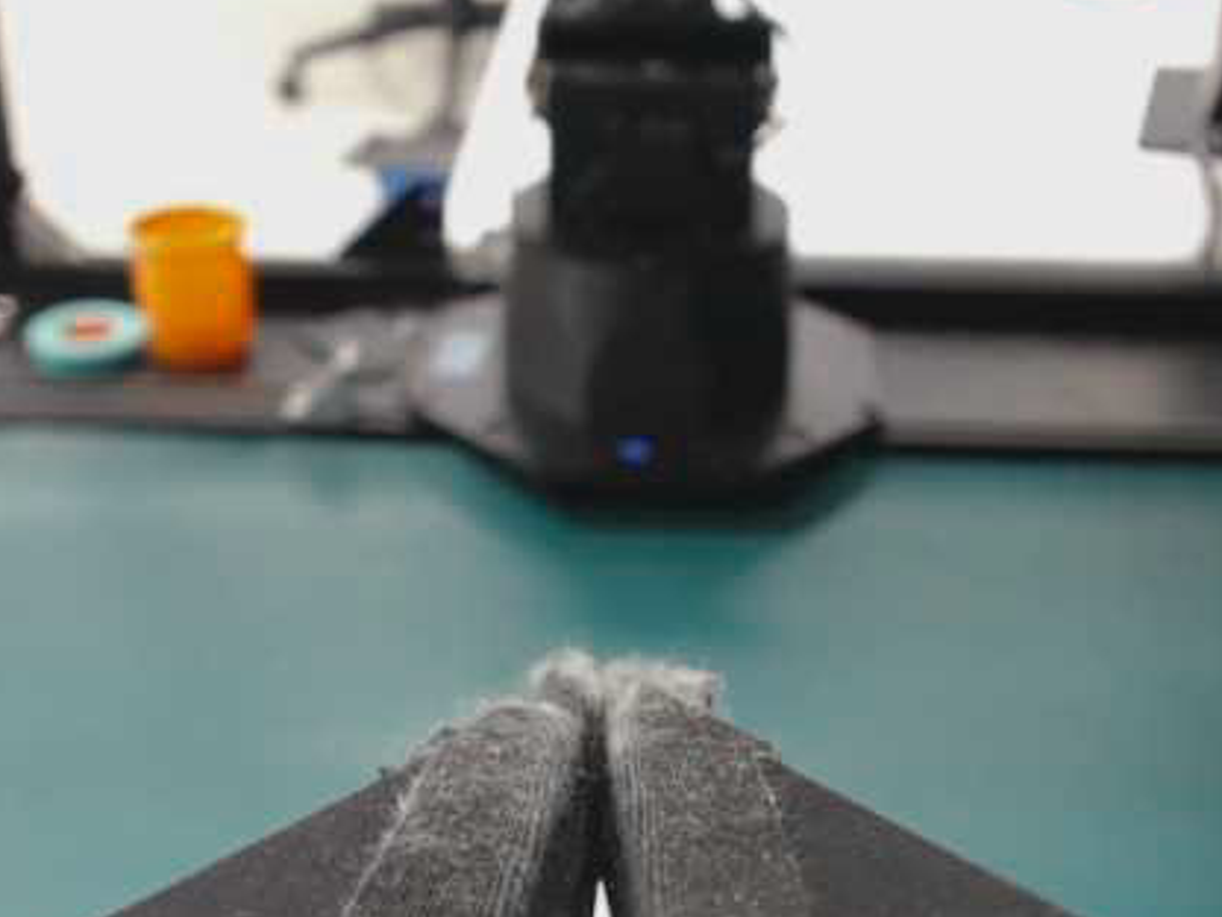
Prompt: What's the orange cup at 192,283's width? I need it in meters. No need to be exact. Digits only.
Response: 0.06

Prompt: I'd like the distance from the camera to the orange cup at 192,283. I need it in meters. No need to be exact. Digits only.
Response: 0.88

